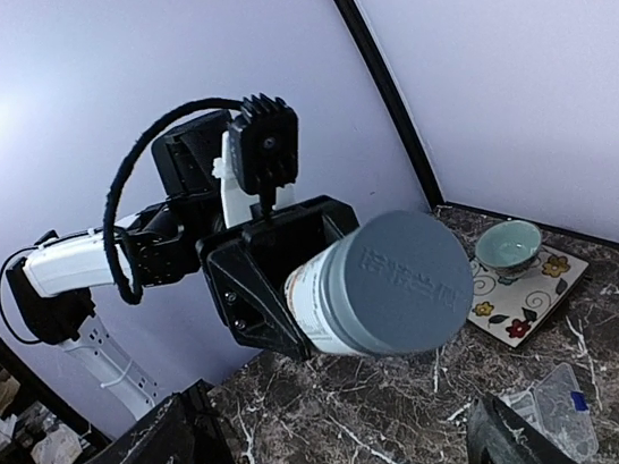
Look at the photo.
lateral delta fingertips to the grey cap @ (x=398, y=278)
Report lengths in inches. right 0.9
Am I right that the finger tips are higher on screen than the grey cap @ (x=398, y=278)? no
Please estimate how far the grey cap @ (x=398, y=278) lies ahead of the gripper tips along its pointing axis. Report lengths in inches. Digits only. 1.8
